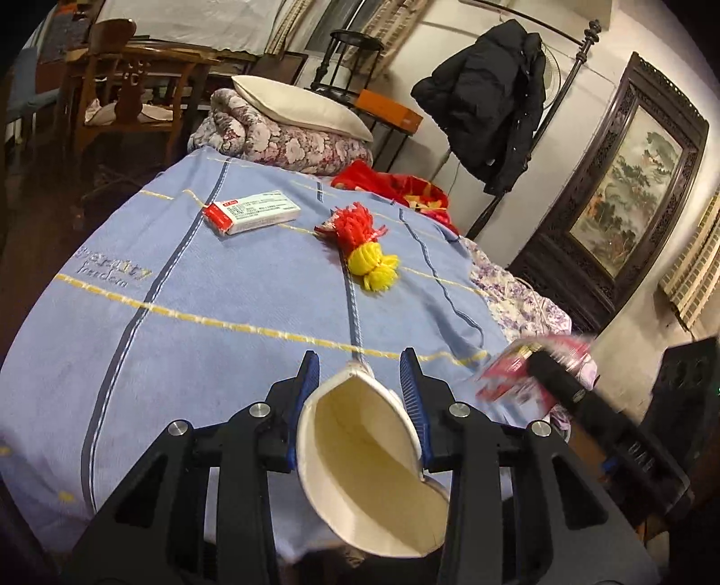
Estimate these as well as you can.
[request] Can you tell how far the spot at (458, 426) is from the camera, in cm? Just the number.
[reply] 7.1
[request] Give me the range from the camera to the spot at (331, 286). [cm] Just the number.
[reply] 26.2
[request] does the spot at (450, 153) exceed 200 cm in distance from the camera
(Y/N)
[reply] N
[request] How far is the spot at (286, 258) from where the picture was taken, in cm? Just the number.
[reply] 26.3
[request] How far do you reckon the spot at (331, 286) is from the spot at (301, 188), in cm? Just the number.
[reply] 21.7
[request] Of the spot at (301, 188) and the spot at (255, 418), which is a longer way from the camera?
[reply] spot at (301, 188)
